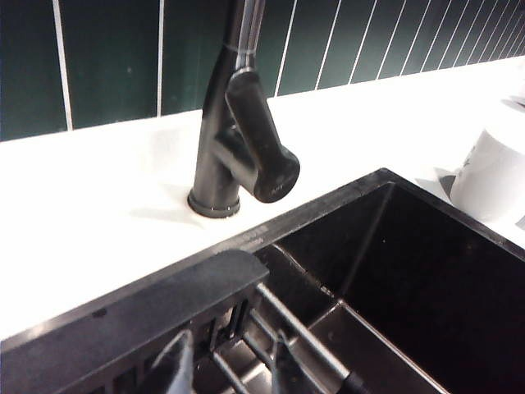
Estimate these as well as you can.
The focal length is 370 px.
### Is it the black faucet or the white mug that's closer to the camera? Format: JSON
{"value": "black faucet"}

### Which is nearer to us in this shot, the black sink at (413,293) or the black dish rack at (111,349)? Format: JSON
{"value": "black dish rack"}

